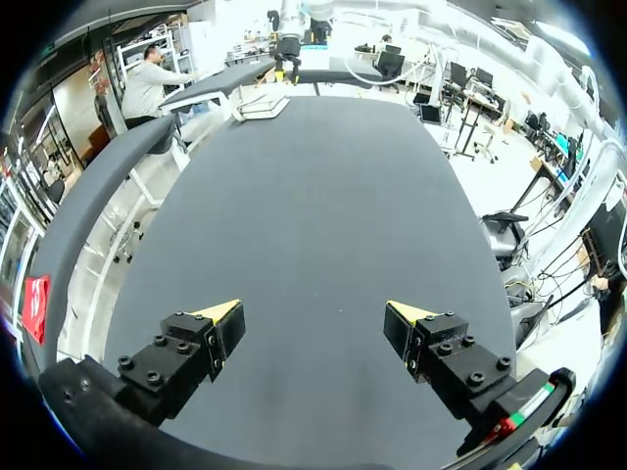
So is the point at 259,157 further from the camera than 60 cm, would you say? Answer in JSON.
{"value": false}

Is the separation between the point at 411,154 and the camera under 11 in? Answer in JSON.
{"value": false}

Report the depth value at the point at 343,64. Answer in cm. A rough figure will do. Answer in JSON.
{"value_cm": 143}

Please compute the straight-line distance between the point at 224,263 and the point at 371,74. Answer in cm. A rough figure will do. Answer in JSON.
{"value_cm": 159}

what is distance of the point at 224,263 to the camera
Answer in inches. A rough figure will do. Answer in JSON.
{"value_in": 12}

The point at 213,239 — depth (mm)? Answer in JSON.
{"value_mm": 324}

